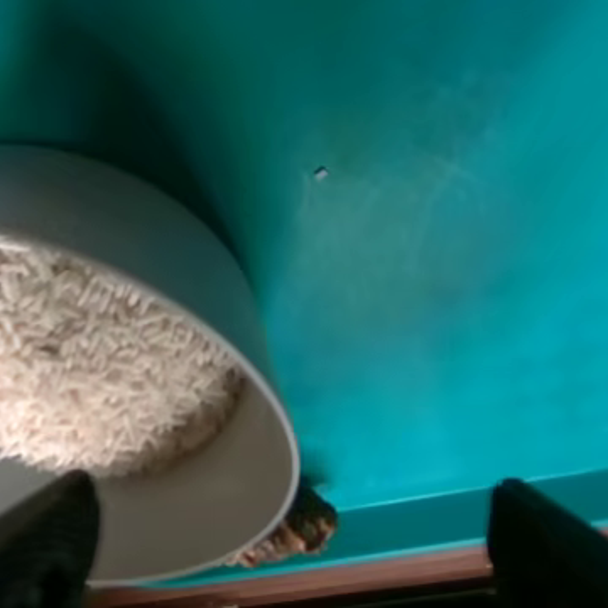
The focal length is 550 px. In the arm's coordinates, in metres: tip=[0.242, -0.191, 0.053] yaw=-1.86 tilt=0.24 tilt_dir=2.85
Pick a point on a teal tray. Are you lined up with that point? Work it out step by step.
Teal tray: pixel (521, 271)
Where the gripper would land: (293, 283)
Gap right in the image ~ 0.057 m
Gap up in the image ~ 0.004 m
Image right, in the arm's axes = (cos(yaw), sin(yaw)) = (cos(-1.86), sin(-1.86)) = (-0.285, -0.958)
Image up, in the arm's axes = (-sin(yaw), cos(yaw)) = (0.958, -0.285)
Move = gap right * image right + gap up * image up = 0.057 * (-0.285, -0.958) + 0.004 * (0.958, -0.285) = (-0.012, -0.056) m
Goal = tip + move = (0.242, -0.191) + (-0.012, -0.056) = (0.230, -0.247) m
Length of the move = sqrt((-0.012)**2 + (-0.056)**2) = 0.057 m
Lined up (within 0.02 m)? 0.057 >= 0.02, so no
